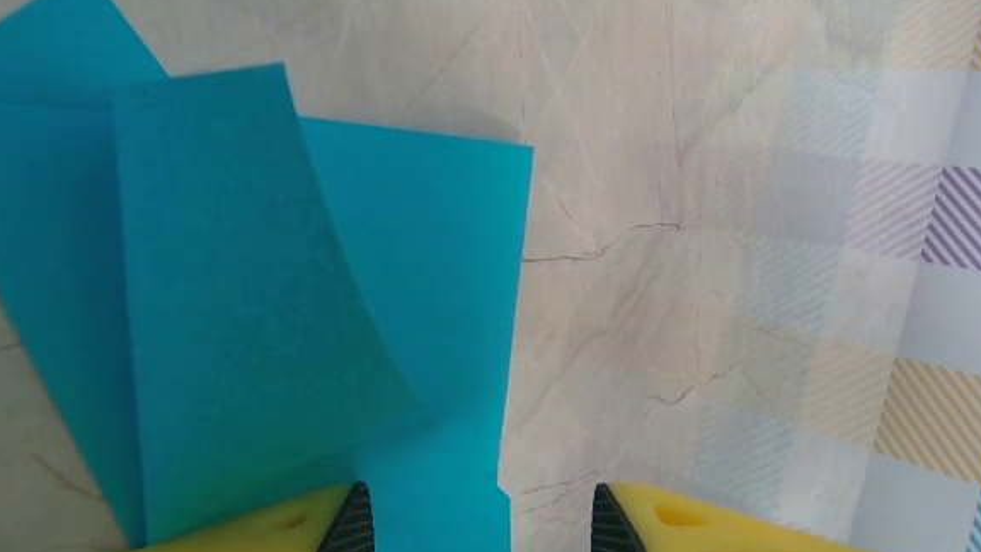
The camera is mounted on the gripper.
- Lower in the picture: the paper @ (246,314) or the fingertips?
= the fingertips
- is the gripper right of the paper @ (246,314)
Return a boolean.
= true
